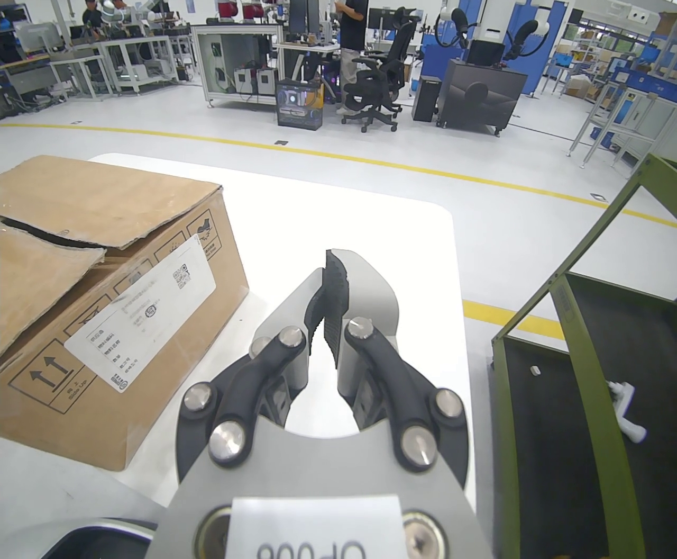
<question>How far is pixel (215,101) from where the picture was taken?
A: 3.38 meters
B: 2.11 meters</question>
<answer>A</answer>
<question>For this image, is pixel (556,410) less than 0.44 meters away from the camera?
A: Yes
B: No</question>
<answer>B</answer>
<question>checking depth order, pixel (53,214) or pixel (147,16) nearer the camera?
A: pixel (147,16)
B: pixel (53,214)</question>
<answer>B</answer>
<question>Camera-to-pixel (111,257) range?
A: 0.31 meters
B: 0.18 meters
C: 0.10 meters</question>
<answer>B</answer>
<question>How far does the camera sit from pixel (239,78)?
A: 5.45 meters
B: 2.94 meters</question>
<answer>B</answer>
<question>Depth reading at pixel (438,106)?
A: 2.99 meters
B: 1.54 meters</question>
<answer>A</answer>
